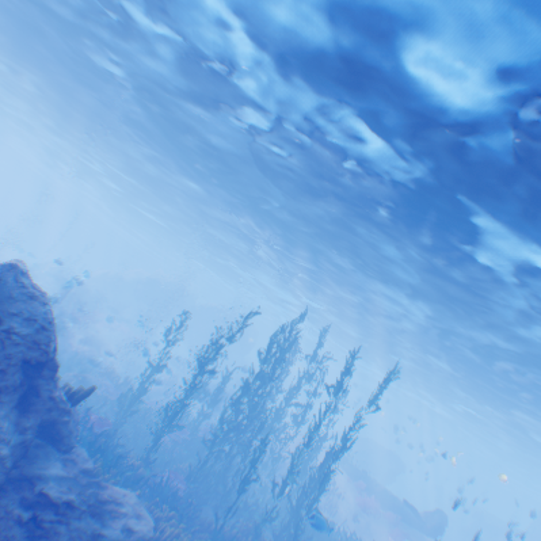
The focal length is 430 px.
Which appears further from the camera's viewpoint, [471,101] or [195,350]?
[195,350]

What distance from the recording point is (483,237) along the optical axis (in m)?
13.3

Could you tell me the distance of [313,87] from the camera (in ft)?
39.6

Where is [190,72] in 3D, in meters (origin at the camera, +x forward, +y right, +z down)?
(15.63, -2.72, -6.98)

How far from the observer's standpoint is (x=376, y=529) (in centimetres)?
2657

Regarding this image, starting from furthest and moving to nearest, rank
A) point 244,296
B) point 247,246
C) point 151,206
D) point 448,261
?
point 244,296 → point 151,206 → point 247,246 → point 448,261

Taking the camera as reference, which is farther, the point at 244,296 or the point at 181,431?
the point at 244,296

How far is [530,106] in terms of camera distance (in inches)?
324

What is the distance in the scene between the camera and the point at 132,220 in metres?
57.3

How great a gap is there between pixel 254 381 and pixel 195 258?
38.8 m

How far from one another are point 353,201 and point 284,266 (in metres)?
16.0

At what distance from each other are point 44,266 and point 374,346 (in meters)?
32.6

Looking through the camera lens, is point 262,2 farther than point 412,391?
No

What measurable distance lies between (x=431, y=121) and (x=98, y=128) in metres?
24.3

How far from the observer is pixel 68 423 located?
34.1 ft

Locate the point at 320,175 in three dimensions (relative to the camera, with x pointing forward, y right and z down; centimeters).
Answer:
(1642, 199, -365)

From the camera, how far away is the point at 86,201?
67675 mm

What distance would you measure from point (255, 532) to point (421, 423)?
68.6 m

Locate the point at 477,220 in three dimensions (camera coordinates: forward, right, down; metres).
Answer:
(12.70, 6.46, -1.56)

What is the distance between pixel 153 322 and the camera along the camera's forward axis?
47478mm

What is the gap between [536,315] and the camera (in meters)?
15.7

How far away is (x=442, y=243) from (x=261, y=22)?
9429mm

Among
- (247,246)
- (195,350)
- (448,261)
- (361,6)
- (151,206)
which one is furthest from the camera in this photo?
(195,350)
